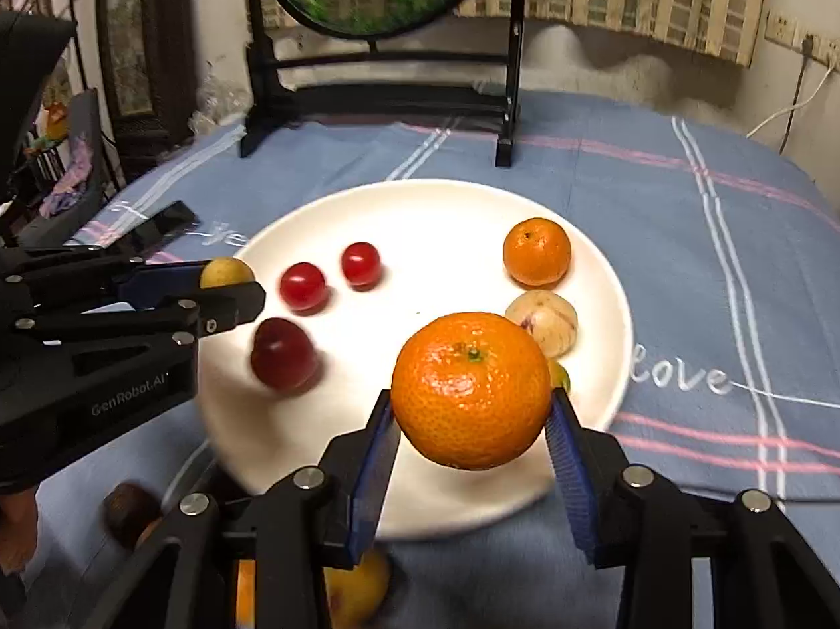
Of the orange seen at <471, 382> and the speckled yellow fruit seen at <223, 271>, the camera is farther from the speckled yellow fruit.
The breadth of the orange seen at <471, 382> is about 41 mm.
The estimated distance from the speckled yellow fruit seen at <223, 271> to the orange seen at <471, 382> is 122 mm.
